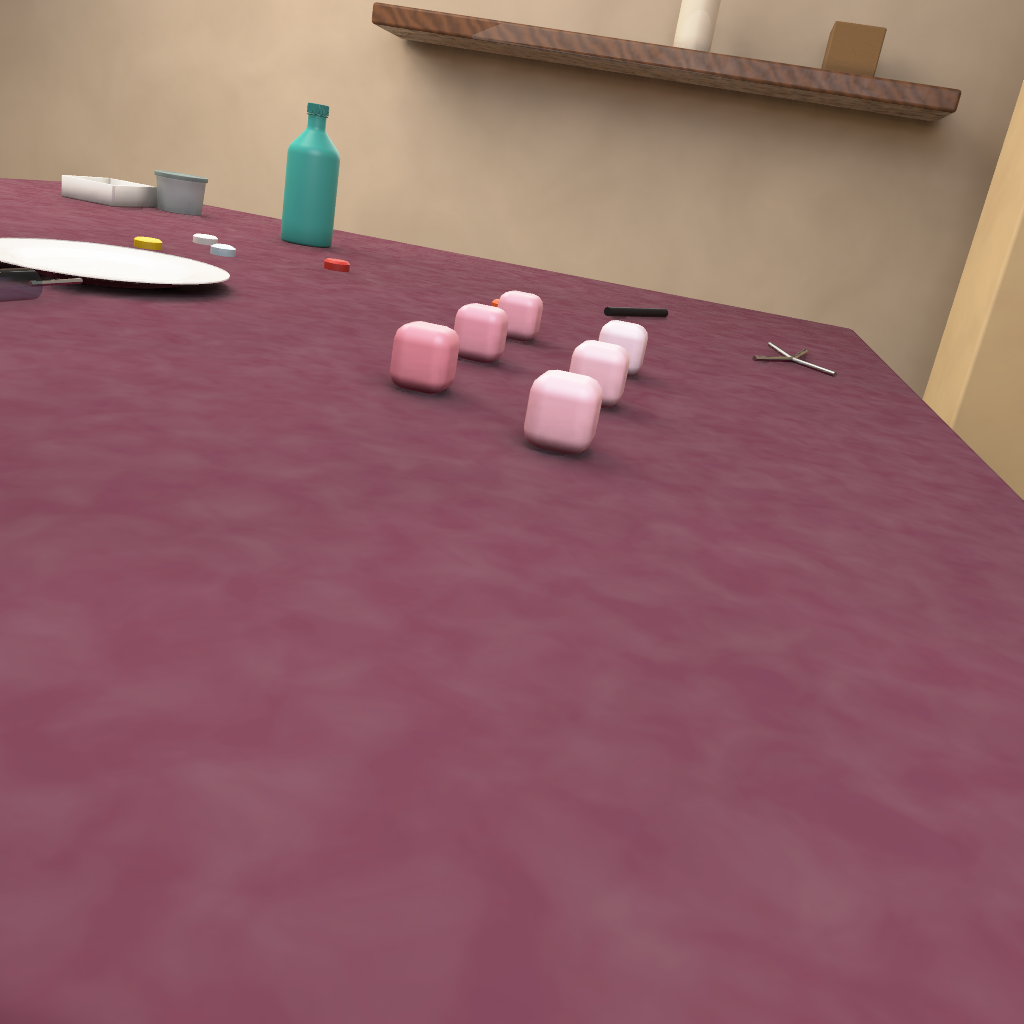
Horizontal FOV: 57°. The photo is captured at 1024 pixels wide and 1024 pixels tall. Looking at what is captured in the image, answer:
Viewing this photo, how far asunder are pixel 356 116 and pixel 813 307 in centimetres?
165.5

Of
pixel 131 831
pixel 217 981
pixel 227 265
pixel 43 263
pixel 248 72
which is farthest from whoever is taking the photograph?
pixel 248 72

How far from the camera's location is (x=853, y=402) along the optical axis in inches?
48.38

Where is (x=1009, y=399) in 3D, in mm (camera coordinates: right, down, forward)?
(1173, -265, 2236)

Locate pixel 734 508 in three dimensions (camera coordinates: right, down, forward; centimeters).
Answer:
(16.3, -0.3, 69.3)

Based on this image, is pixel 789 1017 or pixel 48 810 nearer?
pixel 789 1017

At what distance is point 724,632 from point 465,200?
9.716ft

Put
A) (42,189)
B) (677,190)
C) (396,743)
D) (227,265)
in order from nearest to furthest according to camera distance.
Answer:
(396,743) → (227,265) → (42,189) → (677,190)

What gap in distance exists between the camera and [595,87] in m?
3.020

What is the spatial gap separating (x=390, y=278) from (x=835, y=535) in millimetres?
1155

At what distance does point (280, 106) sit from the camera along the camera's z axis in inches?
128.44

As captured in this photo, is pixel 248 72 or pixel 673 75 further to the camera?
pixel 248 72

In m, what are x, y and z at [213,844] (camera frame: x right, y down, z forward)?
(-0.088, 0.098, 0.281)

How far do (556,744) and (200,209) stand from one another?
2.086m

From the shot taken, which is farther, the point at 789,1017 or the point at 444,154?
the point at 444,154

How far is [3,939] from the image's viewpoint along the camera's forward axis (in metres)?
0.237

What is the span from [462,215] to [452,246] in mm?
109

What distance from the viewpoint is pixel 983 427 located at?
2.267 metres

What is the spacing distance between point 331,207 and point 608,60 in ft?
4.120

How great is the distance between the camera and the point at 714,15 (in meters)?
2.729

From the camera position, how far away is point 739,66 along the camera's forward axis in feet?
8.730

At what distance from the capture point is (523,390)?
95.8cm

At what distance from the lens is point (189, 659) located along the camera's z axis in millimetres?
375
